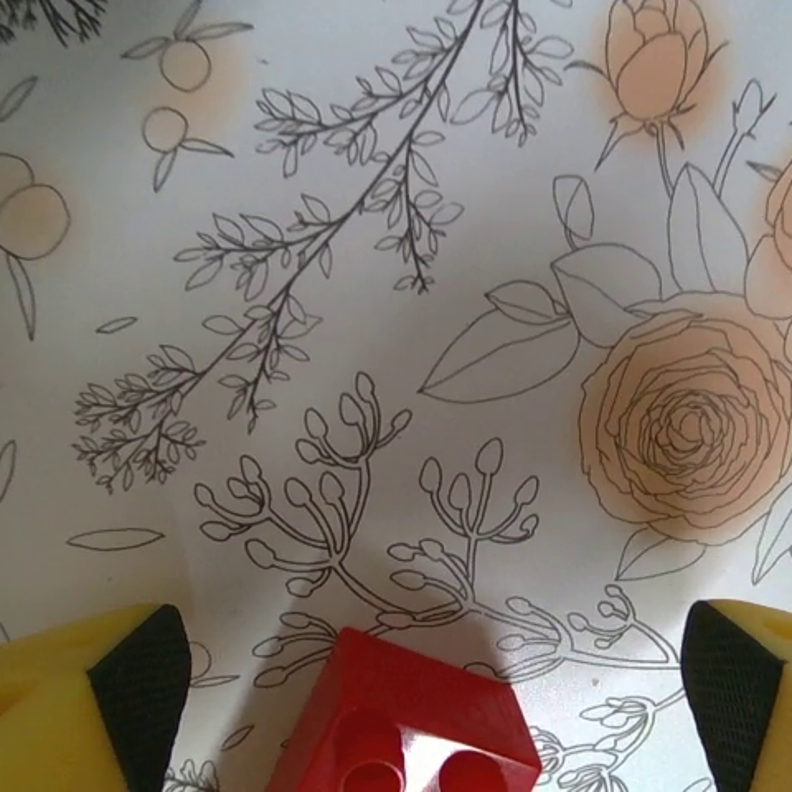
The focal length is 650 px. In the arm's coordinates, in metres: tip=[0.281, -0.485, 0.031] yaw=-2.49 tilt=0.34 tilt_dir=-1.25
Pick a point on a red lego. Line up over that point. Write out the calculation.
Red lego: at (393, 718)
Going straight down, the gripper lands at: (427, 599)
Gap right in the image ≈ -0.007 m
Gap up in the image ≈ -0.009 m
Image right, in the arm's axes = (cos(yaw), sin(yaw)) = (cos(-2.49), sin(-2.49)) = (-0.795, -0.606)
Image up, in the arm's axes = (-sin(yaw), cos(yaw)) = (0.606, -0.795)
Move = gap right × image right + gap up × image up = -0.007 × (-0.795, -0.606) + (-0.009) × (0.606, -0.795) = (0.000, 0.011) m
Goal = tip + move = (0.281, -0.485) + (0.000, 0.011) = (0.281, -0.474) m
Distance to move = √(0.000² + 0.011²) = 0.011 m
Lined up before moving (within 0.02 m)? 0.011 < 0.02, so yes
